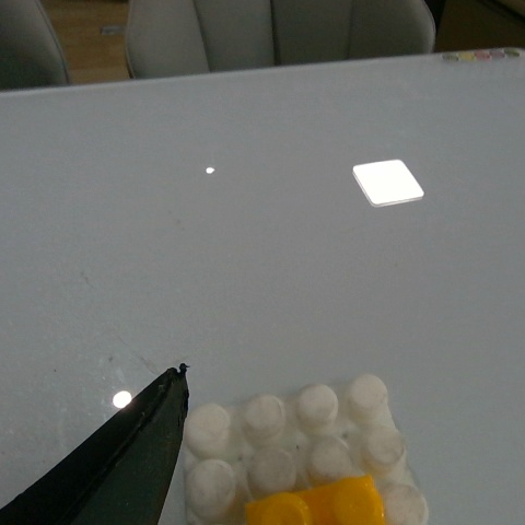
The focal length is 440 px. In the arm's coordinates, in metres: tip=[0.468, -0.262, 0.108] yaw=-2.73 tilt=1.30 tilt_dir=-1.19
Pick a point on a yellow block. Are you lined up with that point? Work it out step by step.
Yellow block: pixel (314, 505)
Where the gripper would land if lowered vertically: (296, 511)
Error right in the picture ≈ 0.008 m
Error up in the picture ≈ 0.004 m
Picture right, in the arm's axes = (cos(yaw), sin(yaw)) = (cos(-2.73), sin(-2.73)) = (-0.916, -0.400)
Picture up, in the arm's axes = (-sin(yaw), cos(yaw)) = (0.400, -0.916)
Move = error right × picture right + error up × picture up = 0.008 × (-0.916, -0.400) + 0.004 × (0.400, -0.916) = (-0.006, -0.007) m
Goal = tip + move = (0.468, -0.262) + (-0.006, -0.007) = (0.462, -0.269) m
Length of the move = √((-0.006)² + (-0.007)²) = 0.009 m
Lined up (within 0.02 m)? 0.009 < 0.02, so yes
